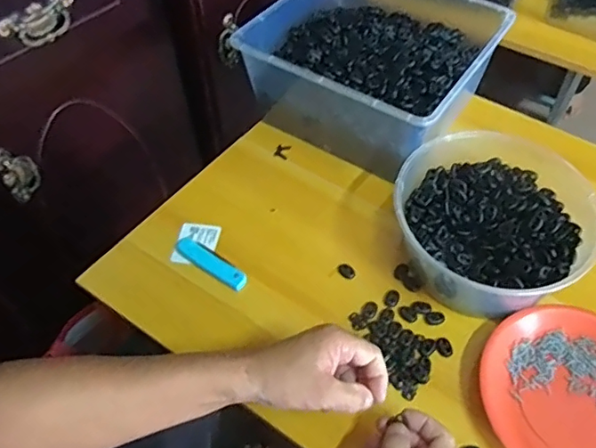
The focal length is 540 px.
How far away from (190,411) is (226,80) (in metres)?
0.539

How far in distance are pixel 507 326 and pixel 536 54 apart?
635mm

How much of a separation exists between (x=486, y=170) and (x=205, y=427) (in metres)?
0.452

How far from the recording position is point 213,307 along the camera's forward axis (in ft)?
2.136

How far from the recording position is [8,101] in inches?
25.29

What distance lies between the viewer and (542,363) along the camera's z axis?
0.567 m

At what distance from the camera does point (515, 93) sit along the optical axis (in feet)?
5.621

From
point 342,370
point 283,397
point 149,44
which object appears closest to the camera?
point 283,397

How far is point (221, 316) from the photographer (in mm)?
645

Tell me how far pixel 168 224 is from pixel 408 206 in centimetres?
30.2

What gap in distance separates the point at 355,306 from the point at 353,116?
24.4cm

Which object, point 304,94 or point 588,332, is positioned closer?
point 588,332

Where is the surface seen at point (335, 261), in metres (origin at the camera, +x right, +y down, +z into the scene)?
(0.047, 0.046, 0.663)

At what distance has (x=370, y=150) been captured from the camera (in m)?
0.721

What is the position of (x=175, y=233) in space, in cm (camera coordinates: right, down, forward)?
(-15.2, 1.2, 68.7)

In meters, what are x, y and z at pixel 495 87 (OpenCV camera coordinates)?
(0.662, -0.455, 1.729)

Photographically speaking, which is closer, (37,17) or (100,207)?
(37,17)

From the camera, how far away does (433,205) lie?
65.2cm

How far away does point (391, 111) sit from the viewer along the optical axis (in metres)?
0.617

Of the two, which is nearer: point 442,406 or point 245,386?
point 245,386

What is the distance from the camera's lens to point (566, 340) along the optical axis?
1.906ft

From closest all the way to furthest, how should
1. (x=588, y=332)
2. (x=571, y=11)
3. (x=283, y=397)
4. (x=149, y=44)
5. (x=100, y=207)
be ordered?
1. (x=283, y=397)
2. (x=588, y=332)
3. (x=149, y=44)
4. (x=100, y=207)
5. (x=571, y=11)

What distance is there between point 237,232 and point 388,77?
0.964ft
